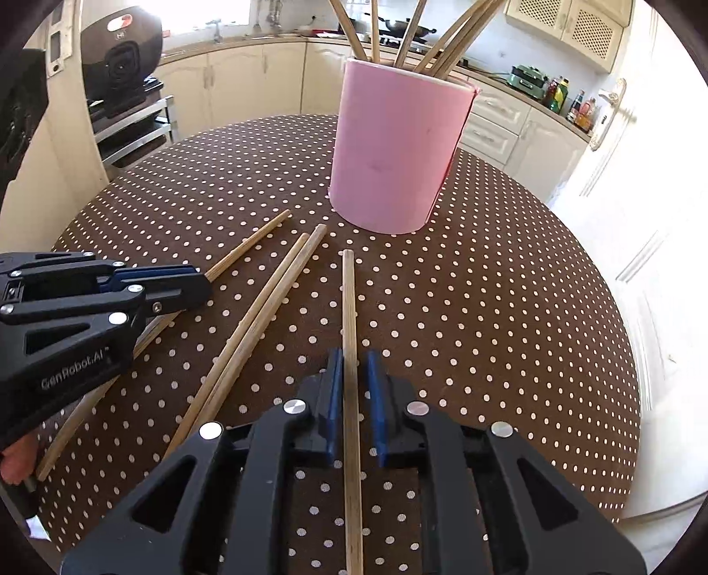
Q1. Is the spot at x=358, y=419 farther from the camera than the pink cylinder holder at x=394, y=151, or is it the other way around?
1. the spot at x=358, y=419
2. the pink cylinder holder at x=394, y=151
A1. 2. the pink cylinder holder at x=394, y=151

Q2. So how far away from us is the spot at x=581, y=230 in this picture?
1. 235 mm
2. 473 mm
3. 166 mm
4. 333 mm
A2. 2. 473 mm

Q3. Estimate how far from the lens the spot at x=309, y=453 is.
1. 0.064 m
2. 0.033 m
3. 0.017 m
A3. 1. 0.064 m

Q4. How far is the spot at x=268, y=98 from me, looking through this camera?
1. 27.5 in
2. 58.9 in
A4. 2. 58.9 in

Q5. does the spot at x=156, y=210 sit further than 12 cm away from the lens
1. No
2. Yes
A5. 2. Yes

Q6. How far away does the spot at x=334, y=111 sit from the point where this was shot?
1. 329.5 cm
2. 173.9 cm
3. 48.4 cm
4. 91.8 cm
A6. 2. 173.9 cm

